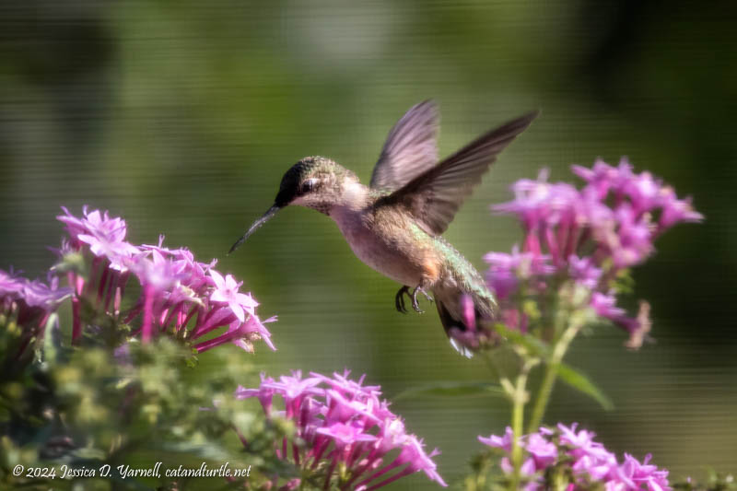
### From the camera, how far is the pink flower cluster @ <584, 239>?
about 12.5 inches

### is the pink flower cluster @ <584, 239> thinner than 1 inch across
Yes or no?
no

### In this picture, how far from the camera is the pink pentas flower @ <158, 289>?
about 12.5 inches

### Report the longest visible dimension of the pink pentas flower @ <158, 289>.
about 2.3 inches

